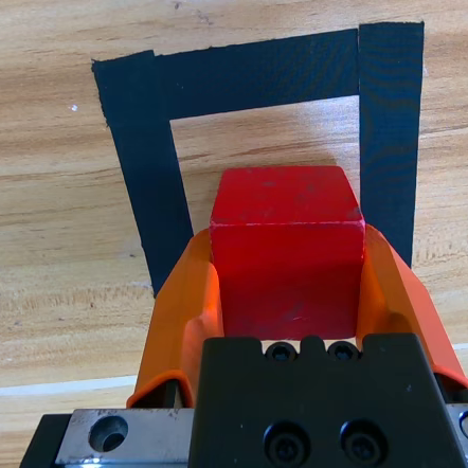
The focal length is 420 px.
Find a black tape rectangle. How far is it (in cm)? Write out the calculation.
Pixel: (305, 68)
Edge pixels: (164, 87), (356, 61)
Apparent size = √((356 - 164)² + (87 - 61)²) = 194 px
Real size ≈ 6.1 cm
Distance from the camera = focal length × real size / apparent size = 420 × 6.1 / 194 = 13.2 cm
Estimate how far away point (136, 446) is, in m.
0.072
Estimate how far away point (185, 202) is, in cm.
14.9
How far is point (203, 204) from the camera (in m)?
0.150
